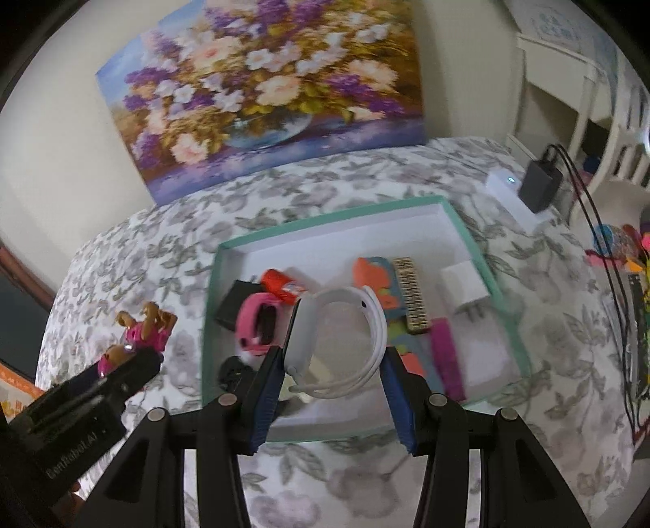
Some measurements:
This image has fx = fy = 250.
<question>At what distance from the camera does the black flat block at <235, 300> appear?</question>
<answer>24.5 centimetres</answer>
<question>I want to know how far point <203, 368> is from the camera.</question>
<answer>21.4 centimetres</answer>
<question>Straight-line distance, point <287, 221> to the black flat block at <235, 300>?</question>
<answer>14.2 centimetres</answer>
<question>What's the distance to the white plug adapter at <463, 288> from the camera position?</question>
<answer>20.9 centimetres</answer>
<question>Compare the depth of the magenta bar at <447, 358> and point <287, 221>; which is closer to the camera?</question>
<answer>the magenta bar at <447, 358></answer>
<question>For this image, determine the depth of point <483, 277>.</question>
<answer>22.0 centimetres</answer>
